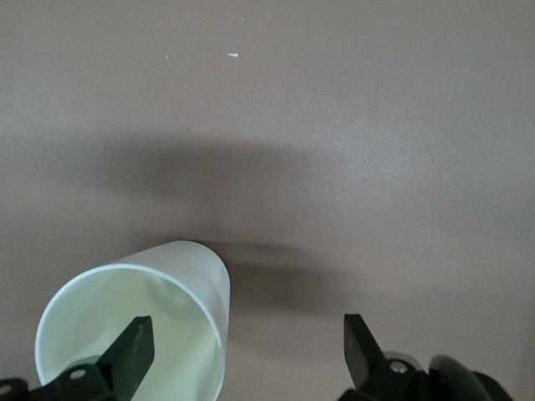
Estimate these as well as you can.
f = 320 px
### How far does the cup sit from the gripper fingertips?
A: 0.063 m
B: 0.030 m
A

